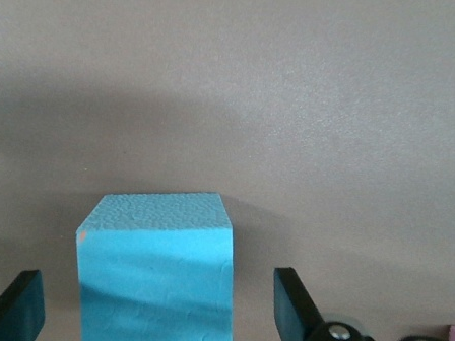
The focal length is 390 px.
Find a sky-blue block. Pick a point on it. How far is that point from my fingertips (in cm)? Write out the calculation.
Where the fingertips would meet: pixel (159, 274), depth ~ 16.4 cm
Sky-blue block: pixel (154, 252), depth ~ 14.1 cm
Forward = object depth - fingertip depth = 14.1 - 16.4 = -2.3 cm
Right of the fingertips ~ 0.0 cm
Down from the fingertips ~ -1.6 cm
Straight-line distance = sqrt(forward**2 + right**2 + down**2) = sqrt((-2.3)**2 + 0.0**2 + (-1.6)**2) = 2.8 cm
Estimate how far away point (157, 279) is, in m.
0.142
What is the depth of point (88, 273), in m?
0.142
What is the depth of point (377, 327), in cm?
20.6
